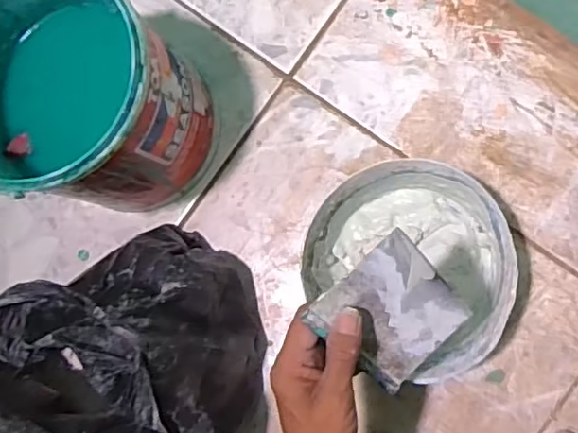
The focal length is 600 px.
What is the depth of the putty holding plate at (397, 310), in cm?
43.8
